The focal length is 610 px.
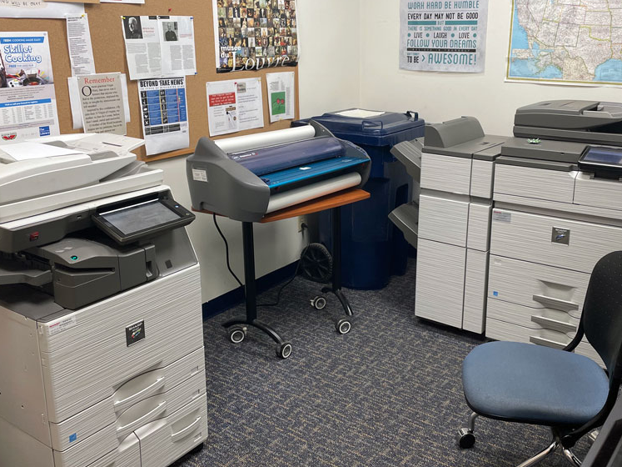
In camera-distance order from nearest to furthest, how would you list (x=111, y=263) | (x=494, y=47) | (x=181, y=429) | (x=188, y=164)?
(x=111, y=263), (x=181, y=429), (x=188, y=164), (x=494, y=47)

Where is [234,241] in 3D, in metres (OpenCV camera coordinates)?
(-0.42, 0.04, 3.36)

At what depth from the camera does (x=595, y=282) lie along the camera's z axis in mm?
1930

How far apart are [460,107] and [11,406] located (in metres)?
2.86

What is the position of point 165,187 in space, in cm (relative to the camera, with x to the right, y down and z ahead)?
(-49, -15, 204)

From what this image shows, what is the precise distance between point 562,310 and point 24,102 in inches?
94.1

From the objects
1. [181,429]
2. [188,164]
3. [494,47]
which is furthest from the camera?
[494,47]

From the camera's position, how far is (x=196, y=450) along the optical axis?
226 cm

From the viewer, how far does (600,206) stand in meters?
2.50

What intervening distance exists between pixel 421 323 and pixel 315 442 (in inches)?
44.6

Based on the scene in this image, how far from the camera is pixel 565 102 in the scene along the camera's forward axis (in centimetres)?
290

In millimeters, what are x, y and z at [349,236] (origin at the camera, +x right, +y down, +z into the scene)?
(226, 17, 3581)

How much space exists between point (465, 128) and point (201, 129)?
1.31m

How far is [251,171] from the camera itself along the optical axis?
258cm

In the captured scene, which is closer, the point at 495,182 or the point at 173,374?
the point at 173,374

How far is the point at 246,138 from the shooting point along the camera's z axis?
277cm

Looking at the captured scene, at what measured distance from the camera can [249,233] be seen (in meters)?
2.83

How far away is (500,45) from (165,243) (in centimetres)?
235

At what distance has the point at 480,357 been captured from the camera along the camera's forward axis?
6.65 ft

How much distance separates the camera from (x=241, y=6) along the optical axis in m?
3.12

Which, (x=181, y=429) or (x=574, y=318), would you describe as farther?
(x=574, y=318)

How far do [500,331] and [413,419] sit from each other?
2.45ft

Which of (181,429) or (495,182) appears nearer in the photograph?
(181,429)
